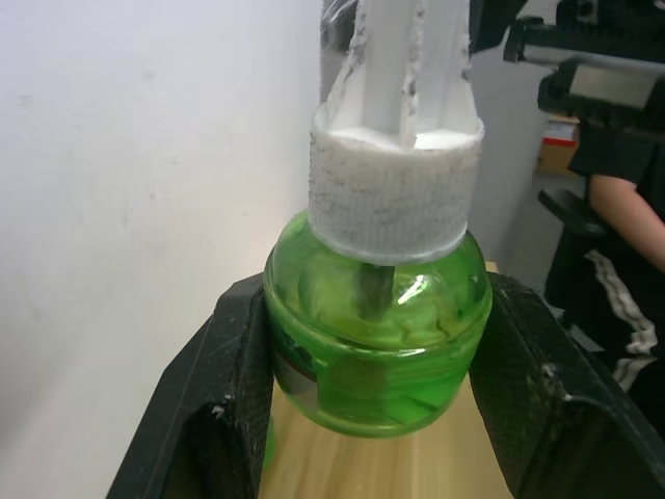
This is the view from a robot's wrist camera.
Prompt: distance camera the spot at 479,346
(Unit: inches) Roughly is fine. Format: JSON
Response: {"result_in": 3}

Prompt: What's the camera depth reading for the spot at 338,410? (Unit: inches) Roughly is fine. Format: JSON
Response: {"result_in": 3}

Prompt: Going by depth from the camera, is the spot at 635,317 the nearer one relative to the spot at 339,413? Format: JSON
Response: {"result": false}

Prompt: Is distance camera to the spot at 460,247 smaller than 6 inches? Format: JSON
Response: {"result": true}

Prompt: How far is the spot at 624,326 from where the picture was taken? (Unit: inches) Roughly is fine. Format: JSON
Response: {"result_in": 32}

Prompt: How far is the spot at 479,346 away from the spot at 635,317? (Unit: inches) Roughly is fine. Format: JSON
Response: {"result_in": 36}

